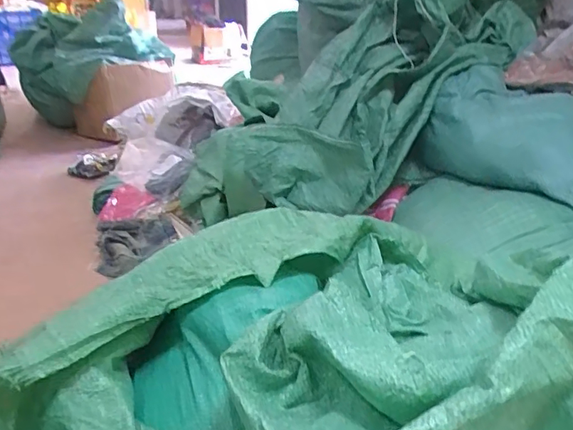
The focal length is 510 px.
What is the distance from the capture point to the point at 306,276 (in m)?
0.62

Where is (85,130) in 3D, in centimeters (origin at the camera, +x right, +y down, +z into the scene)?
(-104.4, -43.8, 269.9)

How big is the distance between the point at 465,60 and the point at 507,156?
0.35m

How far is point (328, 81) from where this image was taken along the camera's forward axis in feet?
4.63

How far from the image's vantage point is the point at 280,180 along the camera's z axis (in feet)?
4.25

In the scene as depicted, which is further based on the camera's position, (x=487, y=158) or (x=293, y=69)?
(x=293, y=69)

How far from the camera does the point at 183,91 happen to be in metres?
2.03

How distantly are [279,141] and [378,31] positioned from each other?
438 millimetres

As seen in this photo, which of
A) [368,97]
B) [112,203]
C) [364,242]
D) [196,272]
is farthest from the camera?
[112,203]

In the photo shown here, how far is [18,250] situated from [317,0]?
1.29 m

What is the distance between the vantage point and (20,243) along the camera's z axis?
1614 millimetres

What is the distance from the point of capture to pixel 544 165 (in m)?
1.07

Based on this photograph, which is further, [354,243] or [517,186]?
[517,186]

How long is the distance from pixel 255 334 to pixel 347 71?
106.3 centimetres

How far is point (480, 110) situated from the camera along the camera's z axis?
1.21 meters

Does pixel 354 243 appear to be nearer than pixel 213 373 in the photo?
No

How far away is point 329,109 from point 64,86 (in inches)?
68.32

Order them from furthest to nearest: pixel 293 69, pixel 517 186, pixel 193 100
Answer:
pixel 293 69 > pixel 193 100 > pixel 517 186

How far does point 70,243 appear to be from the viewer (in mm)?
1602

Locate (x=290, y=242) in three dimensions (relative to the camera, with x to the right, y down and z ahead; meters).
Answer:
(0.006, 0.036, 0.676)

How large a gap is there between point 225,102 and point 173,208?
1.772 ft

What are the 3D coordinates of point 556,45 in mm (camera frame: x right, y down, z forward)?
(745, -467, 1364)

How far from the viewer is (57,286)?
1.49m
